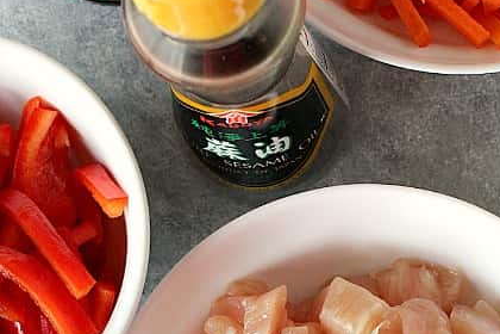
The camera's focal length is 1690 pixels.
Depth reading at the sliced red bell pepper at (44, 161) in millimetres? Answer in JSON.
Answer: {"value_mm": 518}
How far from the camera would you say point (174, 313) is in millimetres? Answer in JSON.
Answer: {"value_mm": 523}
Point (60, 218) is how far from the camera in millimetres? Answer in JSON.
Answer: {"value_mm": 526}
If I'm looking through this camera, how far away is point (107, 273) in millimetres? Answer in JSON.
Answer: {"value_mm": 539}
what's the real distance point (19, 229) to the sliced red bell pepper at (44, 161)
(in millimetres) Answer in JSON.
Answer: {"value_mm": 22}
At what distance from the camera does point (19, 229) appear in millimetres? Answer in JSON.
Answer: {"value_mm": 517}
